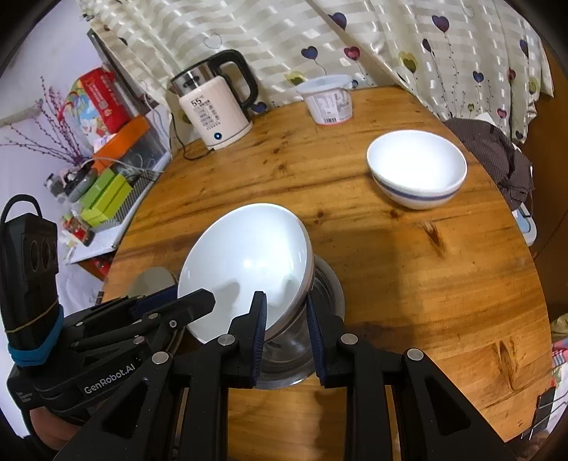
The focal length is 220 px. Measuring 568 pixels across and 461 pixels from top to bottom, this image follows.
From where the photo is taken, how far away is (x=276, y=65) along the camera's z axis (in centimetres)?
48.8

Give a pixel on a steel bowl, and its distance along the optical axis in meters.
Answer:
[294, 347], 0.183 meters

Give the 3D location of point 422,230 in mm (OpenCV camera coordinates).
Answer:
(151, -11, 202)

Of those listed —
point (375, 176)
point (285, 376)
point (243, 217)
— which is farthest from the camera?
point (375, 176)

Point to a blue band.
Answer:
[418, 197]

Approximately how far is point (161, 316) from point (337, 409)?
15.5 cm

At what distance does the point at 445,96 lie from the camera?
16.89 inches

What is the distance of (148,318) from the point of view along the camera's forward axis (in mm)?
109

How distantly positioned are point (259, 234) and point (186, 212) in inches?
11.08

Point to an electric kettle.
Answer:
[216,106]

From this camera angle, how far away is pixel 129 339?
0.085 m

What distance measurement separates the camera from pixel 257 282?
0.182 metres

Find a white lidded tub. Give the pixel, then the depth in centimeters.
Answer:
[328,99], 34.1 centimeters

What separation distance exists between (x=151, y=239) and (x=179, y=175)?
21.9 cm

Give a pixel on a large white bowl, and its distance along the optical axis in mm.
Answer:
[249, 258], 186 mm

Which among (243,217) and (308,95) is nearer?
(243,217)

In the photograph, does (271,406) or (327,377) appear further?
(271,406)

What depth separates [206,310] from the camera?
14.6 centimetres

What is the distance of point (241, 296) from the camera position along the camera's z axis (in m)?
0.181

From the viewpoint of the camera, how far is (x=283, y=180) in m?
0.336

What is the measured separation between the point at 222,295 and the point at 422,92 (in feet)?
2.479

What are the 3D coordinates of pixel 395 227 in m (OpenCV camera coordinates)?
(0.123, -0.015, 0.218)
